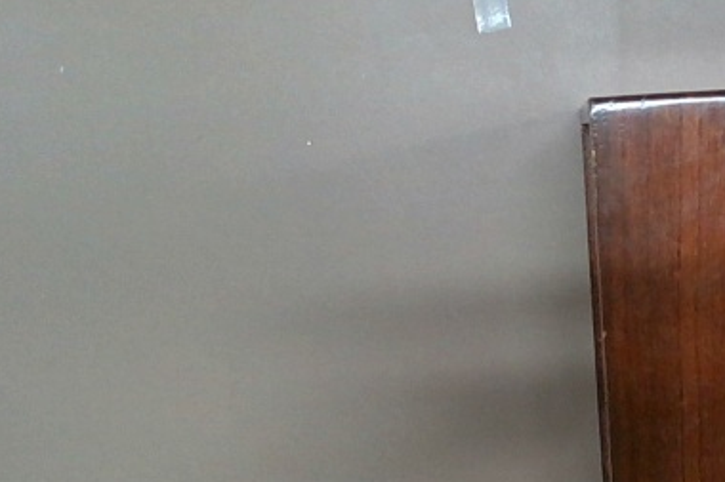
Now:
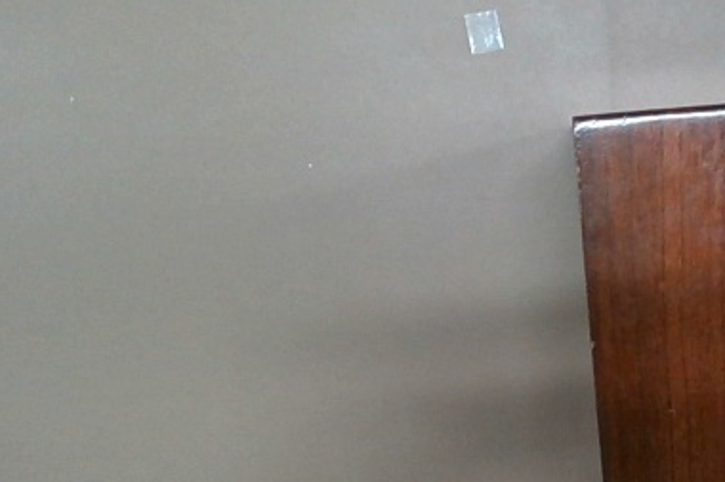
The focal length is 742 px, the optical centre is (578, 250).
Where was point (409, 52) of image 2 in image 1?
[413, 29]
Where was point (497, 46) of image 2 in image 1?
[504, 25]
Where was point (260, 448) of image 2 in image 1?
[253, 432]
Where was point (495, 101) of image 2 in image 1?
[501, 82]
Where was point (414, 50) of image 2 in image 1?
[419, 27]
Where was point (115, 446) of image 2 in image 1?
[104, 428]
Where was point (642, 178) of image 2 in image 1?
[659, 163]
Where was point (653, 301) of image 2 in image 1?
[667, 291]
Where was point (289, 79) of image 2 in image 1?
[288, 53]
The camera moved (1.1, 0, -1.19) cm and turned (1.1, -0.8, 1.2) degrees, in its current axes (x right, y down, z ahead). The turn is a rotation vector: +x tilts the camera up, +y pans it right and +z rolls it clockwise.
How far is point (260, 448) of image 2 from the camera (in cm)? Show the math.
Same point in image 1: (253, 432)
Lens distortion: small
With the camera's turn undone = (253, 432) rotated by (-1.1, 0.8, -1.2) degrees = (268, 453)
Disparity in x = 268 − 260 = 8 px, too small to triangulate
Estimated depth ≈ 59.3 cm
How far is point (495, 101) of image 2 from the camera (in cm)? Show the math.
Same point in image 1: (501, 82)
Lens distortion: small
With the camera's turn undone = (501, 82) rotated by (-1.1, 0.8, -1.2) degrees = (508, 99)
Disparity in x = 508 − 495 = 13 px
Pixels from centre = 508 − 578 = -70 px
Depth = (focal length × move right − pixels from centre × move ahead) ÷ disparity = (742 × 1.1 − (-70) × (-1.19)) ÷ 13 = (816.2 − 83.3) ÷ 13 = 732.9 ÷ 13 = 56.4 cm
